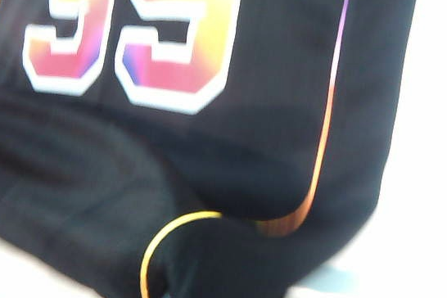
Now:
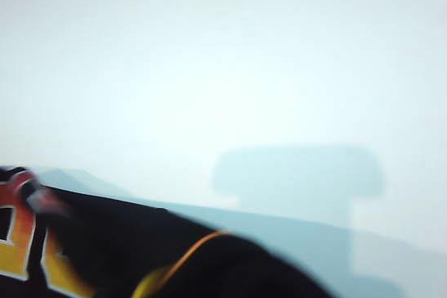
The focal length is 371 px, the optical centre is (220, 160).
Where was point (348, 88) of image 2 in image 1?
out of view
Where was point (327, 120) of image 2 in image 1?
out of view
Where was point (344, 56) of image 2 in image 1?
out of view
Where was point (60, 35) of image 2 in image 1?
out of view
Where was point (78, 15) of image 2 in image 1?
out of view
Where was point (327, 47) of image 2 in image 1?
out of view
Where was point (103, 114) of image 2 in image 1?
out of view
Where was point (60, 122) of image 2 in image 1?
out of view
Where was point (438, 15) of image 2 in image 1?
out of view
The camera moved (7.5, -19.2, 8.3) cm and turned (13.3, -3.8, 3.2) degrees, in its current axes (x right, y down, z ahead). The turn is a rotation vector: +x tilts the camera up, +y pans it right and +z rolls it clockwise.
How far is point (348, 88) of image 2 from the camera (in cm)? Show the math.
In image 1: out of view, so can't triangulate
Depth by eye ~ 19.2 cm
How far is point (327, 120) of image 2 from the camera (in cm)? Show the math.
In image 1: out of view, so can't triangulate
Depth by eye ~ 19.3 cm
